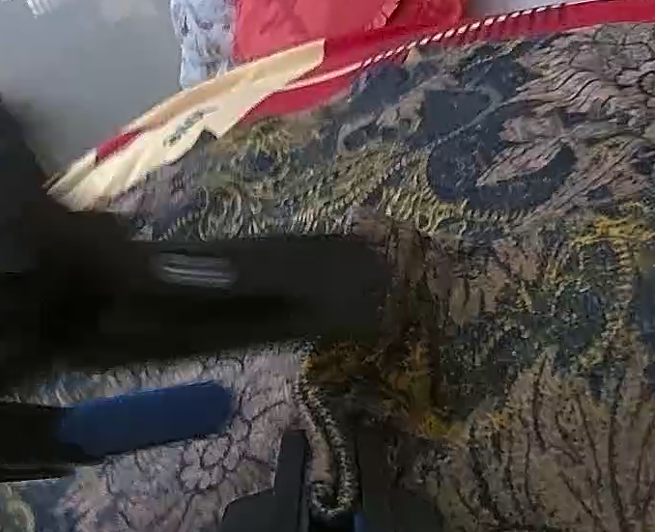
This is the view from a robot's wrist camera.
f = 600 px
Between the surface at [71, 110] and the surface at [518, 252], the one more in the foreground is the surface at [518, 252].
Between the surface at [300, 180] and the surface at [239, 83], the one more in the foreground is the surface at [300, 180].
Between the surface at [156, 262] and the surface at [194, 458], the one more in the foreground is the surface at [156, 262].
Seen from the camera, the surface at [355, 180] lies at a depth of 24.8 centimeters.
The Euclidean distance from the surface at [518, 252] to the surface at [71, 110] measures 176.4 centimeters.
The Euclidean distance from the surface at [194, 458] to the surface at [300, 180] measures 13.3 centimeters.
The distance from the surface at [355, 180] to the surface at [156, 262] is 18.0 centimeters.
